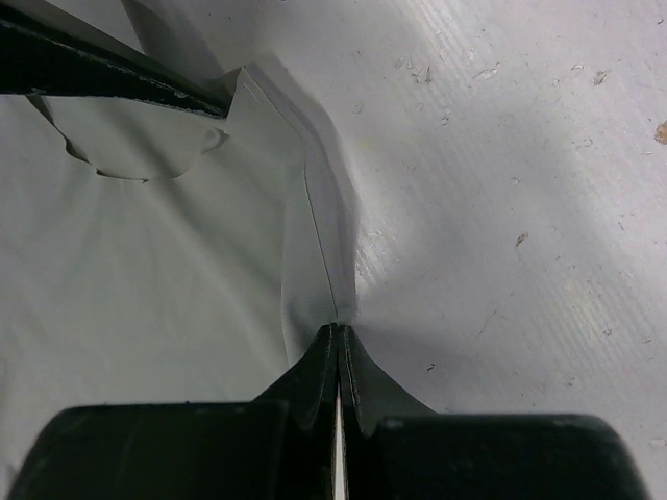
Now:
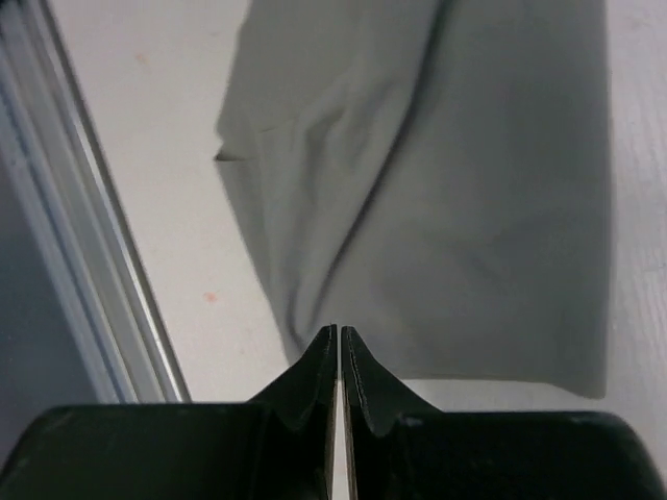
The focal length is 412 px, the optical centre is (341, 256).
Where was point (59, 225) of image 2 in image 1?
out of view
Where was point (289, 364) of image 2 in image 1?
on the gripper
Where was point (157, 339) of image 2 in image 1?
out of view
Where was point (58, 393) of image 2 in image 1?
out of view
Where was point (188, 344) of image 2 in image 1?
out of view
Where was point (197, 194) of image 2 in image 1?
out of view
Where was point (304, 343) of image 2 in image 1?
on the gripper
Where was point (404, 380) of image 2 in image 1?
on the gripper
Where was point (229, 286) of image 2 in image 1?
out of view
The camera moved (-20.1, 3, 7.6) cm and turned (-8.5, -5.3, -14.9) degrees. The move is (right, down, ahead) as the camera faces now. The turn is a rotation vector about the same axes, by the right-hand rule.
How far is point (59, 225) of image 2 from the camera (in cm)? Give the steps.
In image 1: out of view, so can't triangulate
Depth ≈ 27.4 cm
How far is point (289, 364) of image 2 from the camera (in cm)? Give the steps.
In image 1: it moves with the camera, so can't triangulate
Depth ≈ 10.1 cm
